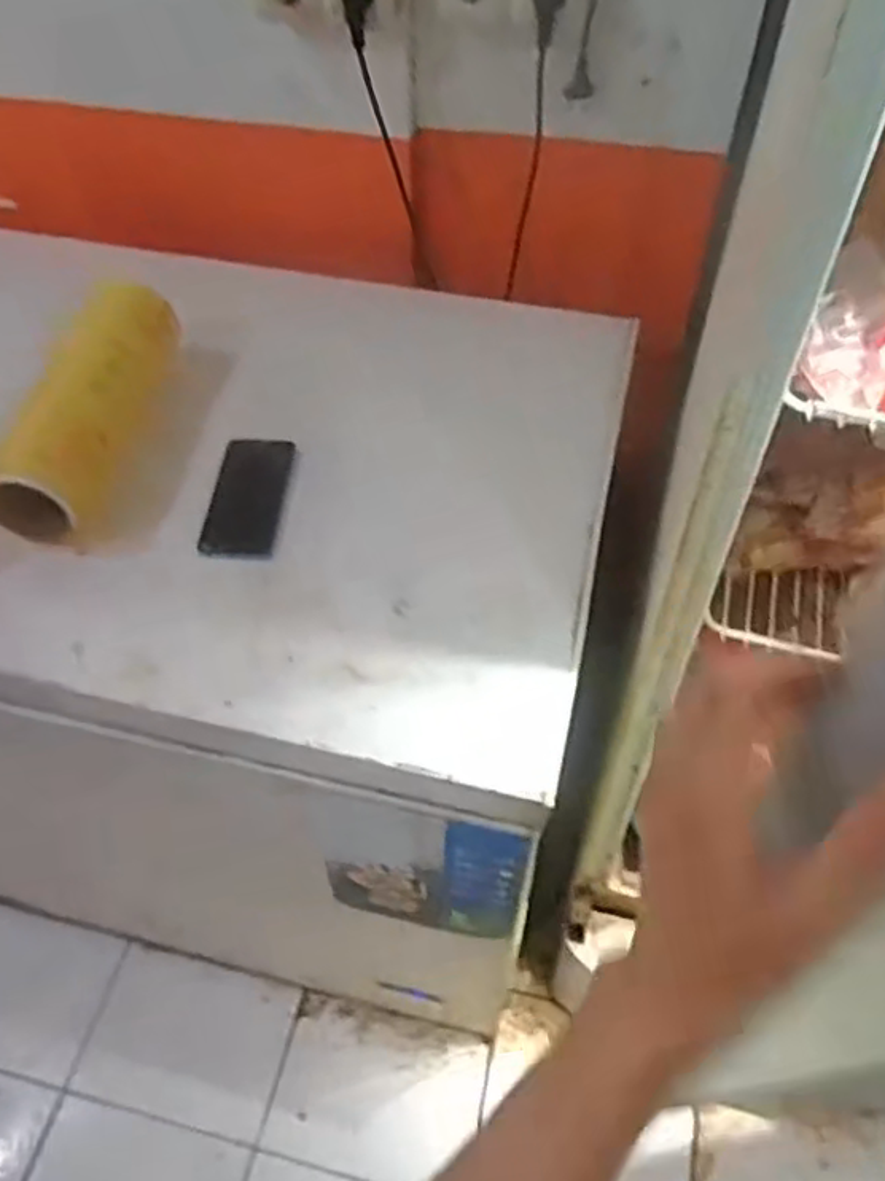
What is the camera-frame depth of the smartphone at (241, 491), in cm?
94.9
